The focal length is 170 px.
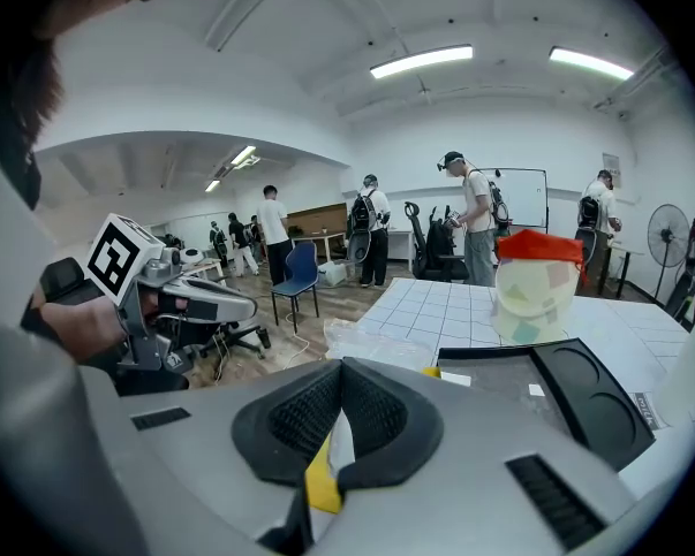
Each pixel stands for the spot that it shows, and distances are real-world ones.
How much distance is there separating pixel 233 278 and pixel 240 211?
3.37 m

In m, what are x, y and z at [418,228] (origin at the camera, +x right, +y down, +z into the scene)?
(0.754, -0.520, 1.718)

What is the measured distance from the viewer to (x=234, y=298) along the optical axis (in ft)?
0.57

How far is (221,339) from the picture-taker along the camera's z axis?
3.994ft

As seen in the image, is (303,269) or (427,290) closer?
(427,290)

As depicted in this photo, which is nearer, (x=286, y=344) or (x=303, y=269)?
(x=286, y=344)

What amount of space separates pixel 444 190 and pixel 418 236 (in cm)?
184.3

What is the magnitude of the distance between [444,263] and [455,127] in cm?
269.0

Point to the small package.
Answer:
[526, 314]

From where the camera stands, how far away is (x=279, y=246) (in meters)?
2.57

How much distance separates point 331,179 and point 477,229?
3459 millimetres

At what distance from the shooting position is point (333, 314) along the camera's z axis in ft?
6.57

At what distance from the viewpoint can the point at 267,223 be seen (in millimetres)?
2437

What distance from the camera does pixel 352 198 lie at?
3.71 m

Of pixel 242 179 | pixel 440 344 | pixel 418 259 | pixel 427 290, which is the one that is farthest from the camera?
pixel 242 179

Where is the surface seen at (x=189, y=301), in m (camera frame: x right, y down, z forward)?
(-0.162, 0.025, 0.141)

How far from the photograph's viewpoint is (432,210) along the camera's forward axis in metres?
2.97

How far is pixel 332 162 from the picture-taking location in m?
3.00
